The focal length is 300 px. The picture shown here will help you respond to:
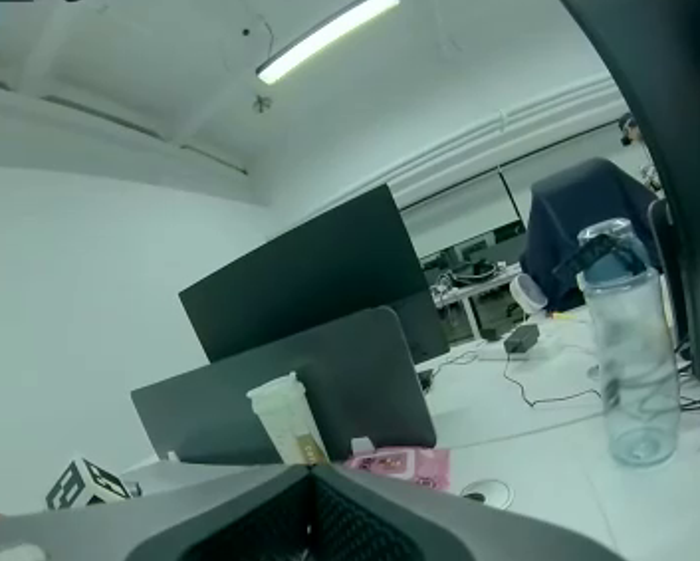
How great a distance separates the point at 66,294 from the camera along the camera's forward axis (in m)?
1.278

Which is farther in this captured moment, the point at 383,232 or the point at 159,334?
the point at 159,334

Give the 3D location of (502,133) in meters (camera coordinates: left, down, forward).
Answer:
(-1.416, -1.365, 2.561)

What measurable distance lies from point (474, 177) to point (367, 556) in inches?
141.86

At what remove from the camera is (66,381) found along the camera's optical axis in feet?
3.573

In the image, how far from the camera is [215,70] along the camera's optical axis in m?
2.355

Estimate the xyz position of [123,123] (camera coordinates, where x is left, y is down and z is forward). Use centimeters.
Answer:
(207.8, -157.0, 224.4)

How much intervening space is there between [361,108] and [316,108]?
55.7 centimetres

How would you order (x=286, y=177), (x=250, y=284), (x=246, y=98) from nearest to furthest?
(x=250, y=284), (x=246, y=98), (x=286, y=177)

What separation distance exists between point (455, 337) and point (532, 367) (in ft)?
9.322

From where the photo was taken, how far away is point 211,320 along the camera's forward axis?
2.360 feet

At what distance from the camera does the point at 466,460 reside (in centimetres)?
37.7

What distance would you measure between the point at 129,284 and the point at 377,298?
1.874m

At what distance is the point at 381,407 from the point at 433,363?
495 mm

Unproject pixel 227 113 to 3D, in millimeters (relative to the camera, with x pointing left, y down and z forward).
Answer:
(1272, -1838, 2898)

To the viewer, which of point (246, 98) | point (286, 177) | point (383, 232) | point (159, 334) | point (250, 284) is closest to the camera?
point (383, 232)

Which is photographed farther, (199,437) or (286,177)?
(286,177)

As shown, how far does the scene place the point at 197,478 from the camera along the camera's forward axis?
0.498m

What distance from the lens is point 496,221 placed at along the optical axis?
3.120 m

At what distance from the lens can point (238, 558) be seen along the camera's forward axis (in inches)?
2.20

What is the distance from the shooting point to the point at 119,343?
1.457 m

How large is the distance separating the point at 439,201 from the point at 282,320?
308.5 centimetres

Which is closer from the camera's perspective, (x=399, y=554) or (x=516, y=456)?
(x=399, y=554)
